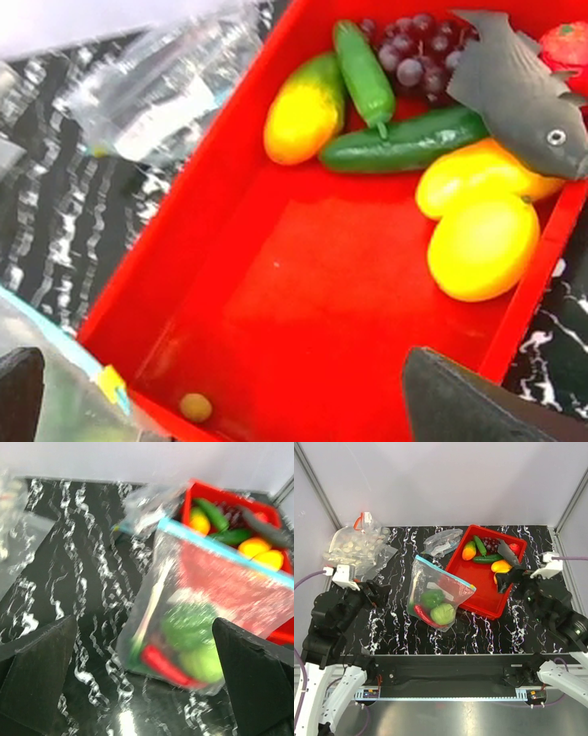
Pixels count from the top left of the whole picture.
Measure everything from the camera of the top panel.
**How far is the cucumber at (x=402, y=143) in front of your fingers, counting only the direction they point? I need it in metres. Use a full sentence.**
The axial distance from the jaws to the cucumber at (x=402, y=143) is 0.324 m.

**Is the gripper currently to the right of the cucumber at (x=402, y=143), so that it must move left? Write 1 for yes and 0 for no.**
0

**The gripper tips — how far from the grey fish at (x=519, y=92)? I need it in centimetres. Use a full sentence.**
The gap between the jaw tips and the grey fish at (x=519, y=92) is about 36.6 cm.

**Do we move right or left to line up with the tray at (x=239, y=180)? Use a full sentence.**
From the hand's current position, the tray at (x=239, y=180) is to the right.

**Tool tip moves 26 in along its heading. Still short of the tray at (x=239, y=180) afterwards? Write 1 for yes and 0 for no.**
0

